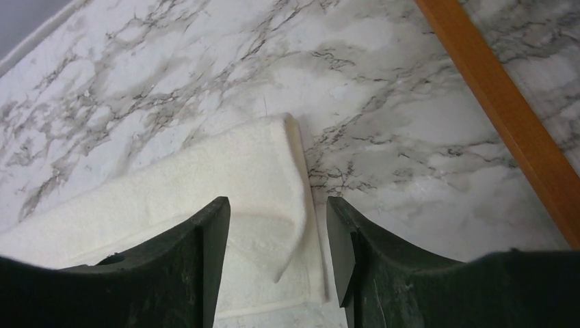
Operator: Can you tell how far pixel (x=275, y=50) is from the camera?
A) 0.58m
B) 0.28m
C) 0.13m
Robot: B
Operator: Can you tell how far pixel (x=455, y=124) is from the camera?
A) 0.75m
B) 0.49m
C) 0.32m
D) 0.21m
Robot: D
Operator: Can you tell how far pixel (x=439, y=61) is from the camera?
A) 0.22m
B) 0.15m
C) 0.11m
D) 0.31m
Robot: A
Operator: Can you tell how far pixel (x=513, y=160) is from the camera?
A) 0.11m
B) 0.07m
C) 0.33m
D) 0.19m
Robot: D
Operator: Can you tell how far pixel (x=458, y=53) is from the camera?
A) 0.19m
B) 0.73m
C) 0.30m
D) 0.47m
Robot: A
Operator: Can you tell how far pixel (x=442, y=83) is from the camera?
A) 0.38m
B) 0.22m
C) 0.12m
Robot: B
Operator: How far back from the lens is pixel (x=429, y=260)?
A) 0.14m
B) 0.07m
C) 0.27m
D) 0.52m
Robot: B
